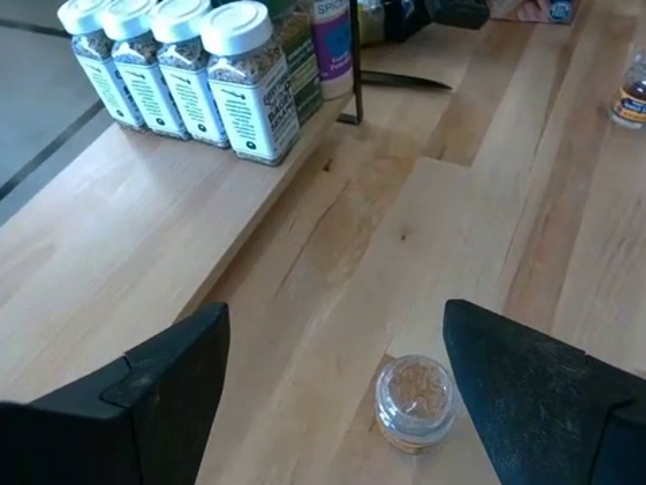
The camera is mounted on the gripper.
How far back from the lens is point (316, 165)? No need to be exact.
40 cm
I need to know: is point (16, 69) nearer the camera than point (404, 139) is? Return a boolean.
false
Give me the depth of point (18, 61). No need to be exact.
237 cm
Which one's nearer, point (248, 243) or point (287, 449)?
point (287, 449)
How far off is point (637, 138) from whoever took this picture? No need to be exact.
37 cm
